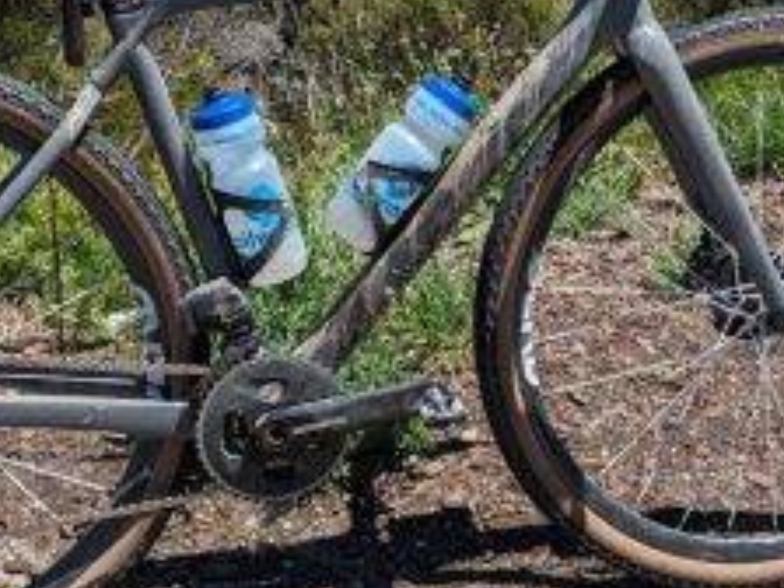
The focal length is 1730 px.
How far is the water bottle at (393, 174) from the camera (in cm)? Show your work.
Opposite edges: (461, 82), (342, 241)
Real span ≈ 35.1 cm
Apparent span = sqrt((461 - 342)^2 + (241 - 82)^2) = 199 px
Distance from the camera = focal length * real span / apparent span = 1730 * 35.1 / 199 = 305.1 cm
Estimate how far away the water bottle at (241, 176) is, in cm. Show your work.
Opposite edges: (214, 90), (280, 285)
Real span ≈ 35.2 cm
Apparent span = sqrt((280 - 214)^2 + (285 - 90)^2) = 206 px
Distance from the camera = focal length * real span / apparent span = 1730 * 35.2 / 206 = 295.6 cm
